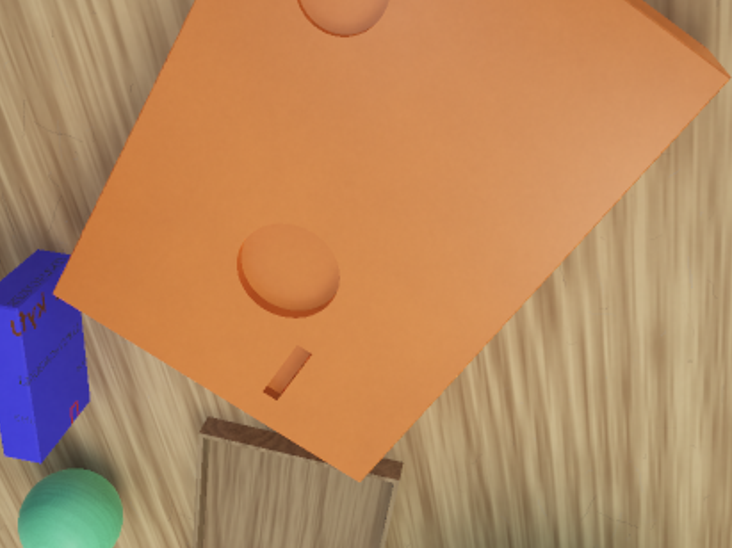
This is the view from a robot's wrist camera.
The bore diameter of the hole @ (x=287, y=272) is 35mm.
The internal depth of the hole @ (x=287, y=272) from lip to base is 5mm.
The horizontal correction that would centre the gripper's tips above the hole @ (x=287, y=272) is 59mm.
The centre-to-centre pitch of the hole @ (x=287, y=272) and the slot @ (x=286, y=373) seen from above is 41mm.
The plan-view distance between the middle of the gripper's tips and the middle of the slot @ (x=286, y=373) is 92mm.
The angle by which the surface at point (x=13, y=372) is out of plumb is 90 degrees.
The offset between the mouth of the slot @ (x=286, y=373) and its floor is 4mm.
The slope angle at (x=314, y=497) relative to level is 0 degrees.
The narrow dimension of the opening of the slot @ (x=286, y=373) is 6mm.
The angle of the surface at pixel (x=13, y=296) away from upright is 0 degrees.
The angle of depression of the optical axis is 61 degrees.
